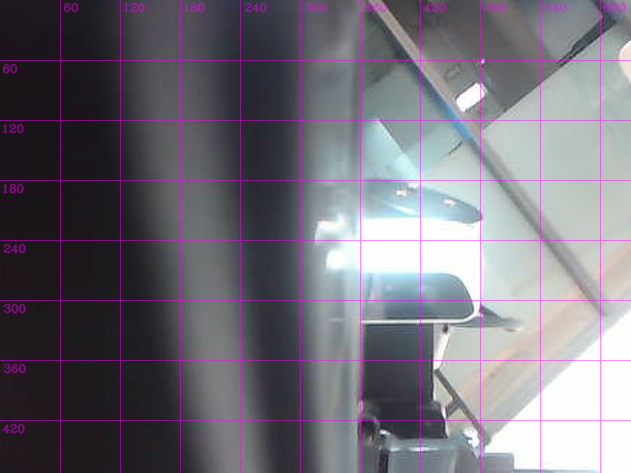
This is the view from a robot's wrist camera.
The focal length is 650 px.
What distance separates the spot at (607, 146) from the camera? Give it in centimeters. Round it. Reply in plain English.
324 centimetres.
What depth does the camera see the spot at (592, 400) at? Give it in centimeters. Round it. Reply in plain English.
It's roughly 83 centimetres from the lens.
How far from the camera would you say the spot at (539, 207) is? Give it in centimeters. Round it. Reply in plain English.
Roughly 319 centimetres.
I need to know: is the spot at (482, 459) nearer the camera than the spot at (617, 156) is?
Yes.
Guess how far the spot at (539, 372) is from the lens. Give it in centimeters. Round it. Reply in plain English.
Around 307 centimetres.
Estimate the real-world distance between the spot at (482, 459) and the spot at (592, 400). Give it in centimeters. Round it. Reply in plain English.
About 70 centimetres.
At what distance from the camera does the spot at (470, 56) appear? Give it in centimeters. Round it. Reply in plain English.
The spot at (470, 56) sits about 322 centimetres away.
